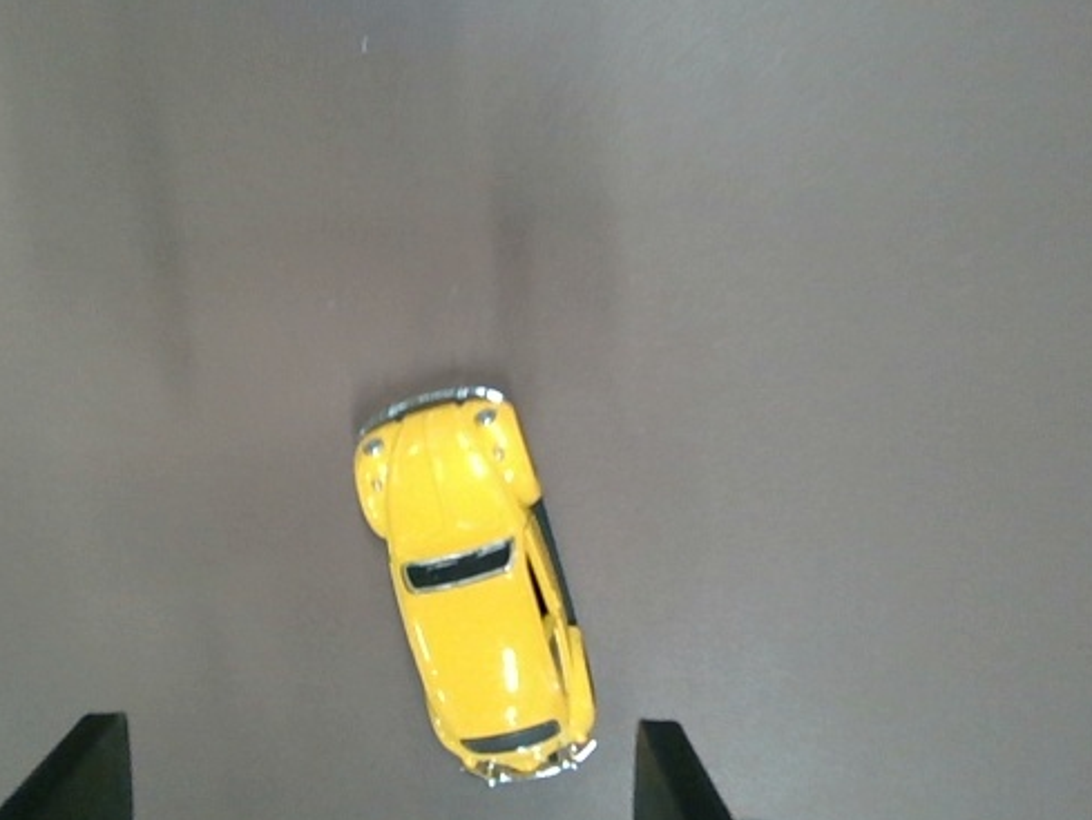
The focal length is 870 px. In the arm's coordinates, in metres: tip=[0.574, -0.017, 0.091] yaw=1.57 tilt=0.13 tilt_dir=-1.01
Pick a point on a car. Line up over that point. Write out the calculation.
Car: pixel (472, 582)
Spot straight below the gripper: (425, 624)
Offset right in the image ≈ 0.012 m
Offset up in the image ≈ 0.012 m
Image right, in the arm's axes = (cos(yaw), sin(yaw)) = (cos(1.57), sin(1.57)) = (0.001, 1.000)
Image up, in the arm's axes = (-sin(yaw), cos(yaw)) = (-1.000, 0.001)
Move = offset right · image right + offset up · image up = 0.012 · (0.001, 1.000) + 0.012 · (-1.000, 0.001) = (-0.012, 0.012) m
Goal = tip + move = (0.574, -0.017) + (-0.012, 0.012) = (0.562, -0.005) m
Length of the move = √((-0.012)² + 0.012²) = 0.017 m
Lined up before moving (within 0.02 m)? 0.017 < 0.02, so yes
